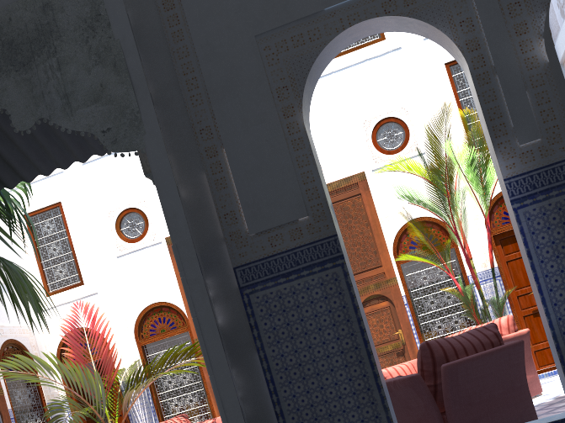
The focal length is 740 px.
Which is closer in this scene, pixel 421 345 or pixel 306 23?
pixel 306 23

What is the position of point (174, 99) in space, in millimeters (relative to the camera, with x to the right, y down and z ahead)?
(-453, -462, 3275)

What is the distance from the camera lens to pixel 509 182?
2.90 meters

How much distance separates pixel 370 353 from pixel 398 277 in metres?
4.67

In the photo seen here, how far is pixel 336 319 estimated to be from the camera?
295 centimetres

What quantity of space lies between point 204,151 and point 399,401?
4.97 ft

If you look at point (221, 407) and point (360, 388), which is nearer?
point (221, 407)

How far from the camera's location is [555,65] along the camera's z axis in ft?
9.38

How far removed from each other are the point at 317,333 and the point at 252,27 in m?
1.29

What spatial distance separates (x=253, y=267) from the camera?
3.07 m

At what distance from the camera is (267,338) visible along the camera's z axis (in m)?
3.00

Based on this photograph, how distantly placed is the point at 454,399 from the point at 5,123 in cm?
260

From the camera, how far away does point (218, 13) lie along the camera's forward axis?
3269 millimetres

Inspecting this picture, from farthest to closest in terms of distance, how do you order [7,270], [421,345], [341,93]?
[341,93] > [7,270] > [421,345]

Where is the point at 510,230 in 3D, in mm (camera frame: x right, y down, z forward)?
(2281, 190, 7359)

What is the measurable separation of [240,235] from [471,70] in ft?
3.71

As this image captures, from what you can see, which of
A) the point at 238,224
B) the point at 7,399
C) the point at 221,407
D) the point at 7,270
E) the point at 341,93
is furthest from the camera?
the point at 341,93

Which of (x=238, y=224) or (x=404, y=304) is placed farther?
(x=404, y=304)

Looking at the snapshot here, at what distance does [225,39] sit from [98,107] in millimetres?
615

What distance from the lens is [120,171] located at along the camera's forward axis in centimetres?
837

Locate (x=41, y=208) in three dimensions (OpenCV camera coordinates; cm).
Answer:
(-269, -1, 851)

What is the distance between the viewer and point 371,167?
7.75m

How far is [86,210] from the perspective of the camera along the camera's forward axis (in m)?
8.38
